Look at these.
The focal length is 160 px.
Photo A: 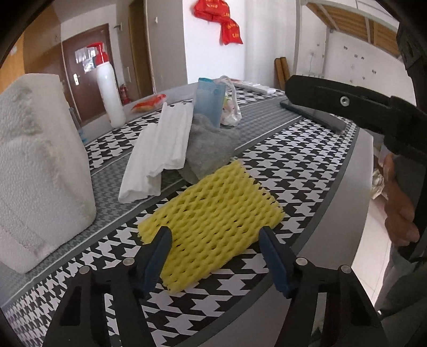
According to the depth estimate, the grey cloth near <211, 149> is 156 millimetres from the camera.
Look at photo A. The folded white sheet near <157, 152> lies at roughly 133 millimetres from the camera.
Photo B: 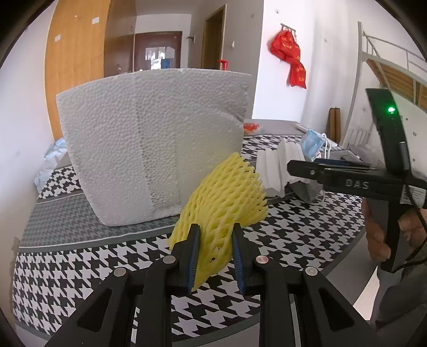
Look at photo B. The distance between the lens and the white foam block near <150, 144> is 130 millimetres.
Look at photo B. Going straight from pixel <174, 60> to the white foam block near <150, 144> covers 3850 millimetres.
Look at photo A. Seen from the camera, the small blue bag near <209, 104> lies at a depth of 187 millimetres.
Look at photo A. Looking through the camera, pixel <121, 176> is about 182 millimetres away.
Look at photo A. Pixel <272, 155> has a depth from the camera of 200 millimetres.
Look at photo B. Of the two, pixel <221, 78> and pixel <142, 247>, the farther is pixel <142, 247>.
